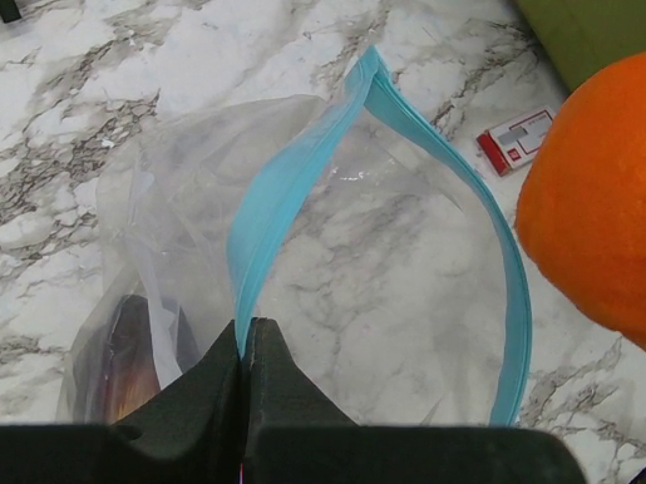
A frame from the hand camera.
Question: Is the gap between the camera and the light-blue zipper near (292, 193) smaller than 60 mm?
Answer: No.

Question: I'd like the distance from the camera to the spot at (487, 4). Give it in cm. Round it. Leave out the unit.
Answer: 51

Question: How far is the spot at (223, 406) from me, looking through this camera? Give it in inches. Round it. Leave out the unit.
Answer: 3

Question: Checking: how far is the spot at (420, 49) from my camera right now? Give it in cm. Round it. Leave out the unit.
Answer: 47

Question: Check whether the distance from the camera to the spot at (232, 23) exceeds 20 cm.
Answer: Yes.

